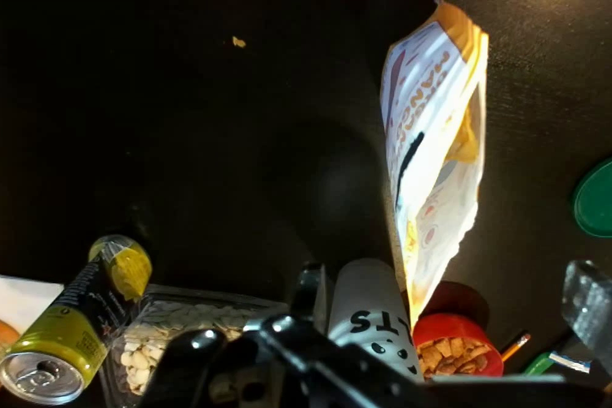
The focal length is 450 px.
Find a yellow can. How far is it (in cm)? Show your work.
Pixel: (51, 363)
Edge pixels: (53, 301), (108, 345)
Size in the image = √((108 − 53)² + (345 − 301)²) = 70 px
True size ≈ 5.1 cm
Depth = focal length × true size ÷ size in the image = 450 × 5.1 ÷ 70 = 32.8 cm
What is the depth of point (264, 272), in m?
0.458
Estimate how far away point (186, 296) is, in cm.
46.9
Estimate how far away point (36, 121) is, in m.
0.362
